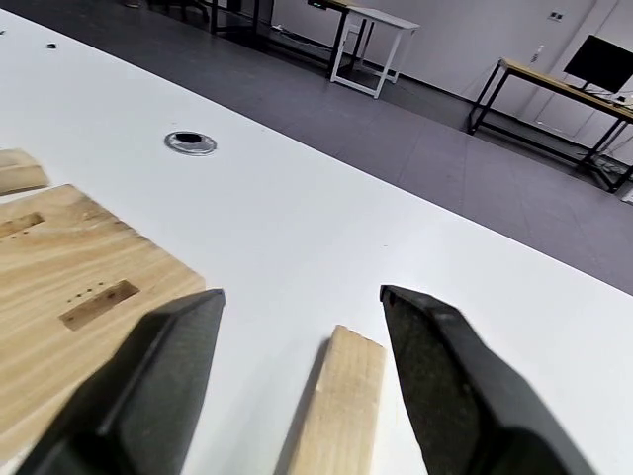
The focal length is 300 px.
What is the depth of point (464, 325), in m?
0.07
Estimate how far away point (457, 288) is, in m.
0.28
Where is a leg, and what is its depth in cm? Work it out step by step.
Location: (342, 397)
Opposite edges: (309, 399), (380, 410)
Size in pixels = sqrt((380 - 309)^2 + (410 - 399)^2) = 72 px
True size: about 3.6 cm
Depth = focal length * true size / size in pixels = 300 * 3.6 / 72 = 15.0 cm
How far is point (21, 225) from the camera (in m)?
0.19
